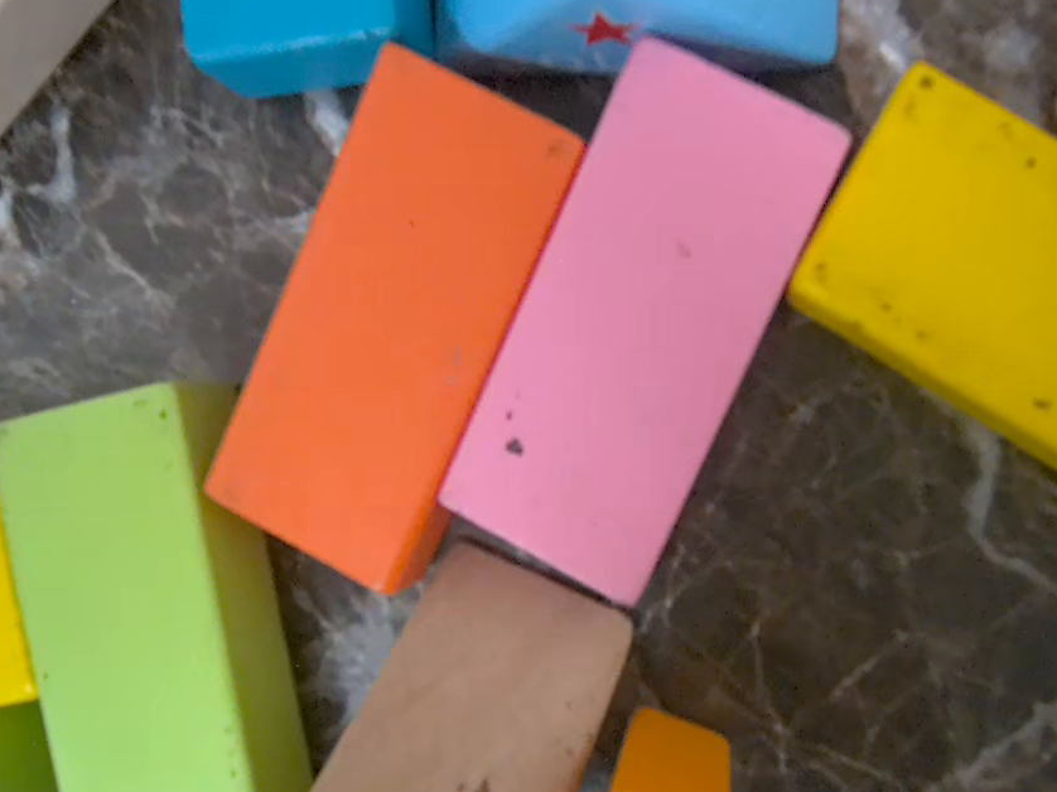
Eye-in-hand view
**Let's figure out how wide the orange block at pixel column 452, row 175 is. Answer in m.**
Approx. 0.028m.

**Could you tell me how long the orange block at pixel column 452, row 175 is in the real world in m?**
Approx. 0.060m.

